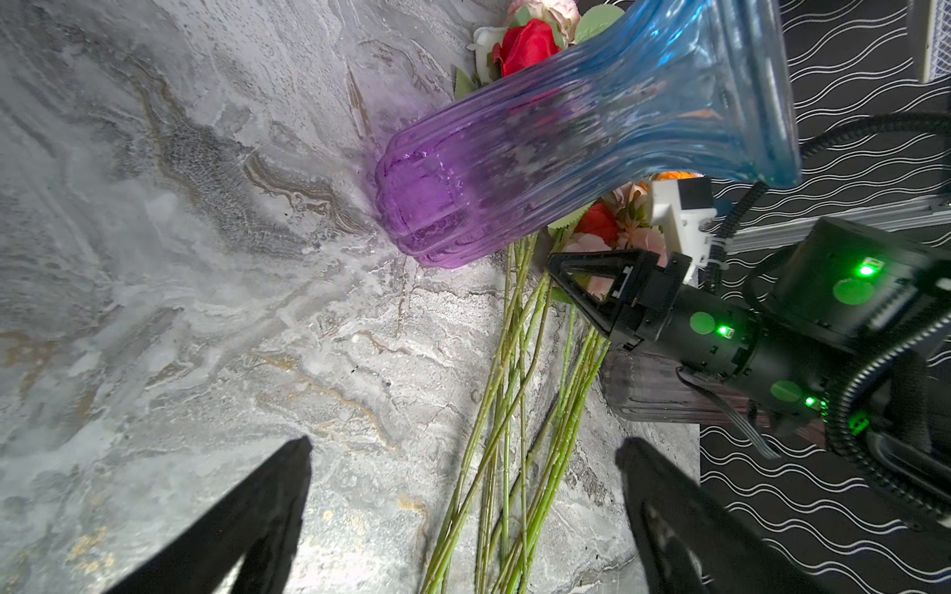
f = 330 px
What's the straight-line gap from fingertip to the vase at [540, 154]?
13 cm
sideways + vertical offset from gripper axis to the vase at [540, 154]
right by 4 cm, up by 7 cm
